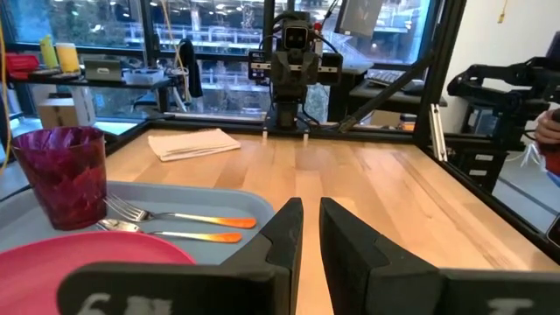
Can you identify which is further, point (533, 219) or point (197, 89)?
point (197, 89)

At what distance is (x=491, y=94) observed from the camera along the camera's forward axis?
2.447 ft

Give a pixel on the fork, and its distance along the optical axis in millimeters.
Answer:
[176, 215], 397 millimeters

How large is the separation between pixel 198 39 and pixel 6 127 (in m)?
1.912

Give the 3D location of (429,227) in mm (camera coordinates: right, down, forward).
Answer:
(216, 99, 415)

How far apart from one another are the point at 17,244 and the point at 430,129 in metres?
0.806

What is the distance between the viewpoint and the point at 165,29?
3190 millimetres

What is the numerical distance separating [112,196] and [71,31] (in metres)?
3.671

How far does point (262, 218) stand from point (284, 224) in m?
0.329

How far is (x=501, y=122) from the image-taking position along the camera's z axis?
2.413ft

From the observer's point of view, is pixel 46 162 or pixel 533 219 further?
pixel 533 219

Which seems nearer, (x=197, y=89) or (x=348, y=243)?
(x=348, y=243)

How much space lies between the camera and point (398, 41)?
3317 millimetres

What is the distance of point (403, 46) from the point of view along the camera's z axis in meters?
3.333

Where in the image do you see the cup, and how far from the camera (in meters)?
(64, 176), 0.329 meters

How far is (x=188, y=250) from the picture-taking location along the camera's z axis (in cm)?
34.0

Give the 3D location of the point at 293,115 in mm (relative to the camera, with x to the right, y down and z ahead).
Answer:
(29, -118, 746)

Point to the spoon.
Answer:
(167, 234)

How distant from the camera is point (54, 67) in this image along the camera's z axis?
2016 millimetres

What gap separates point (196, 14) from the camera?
308.3 cm
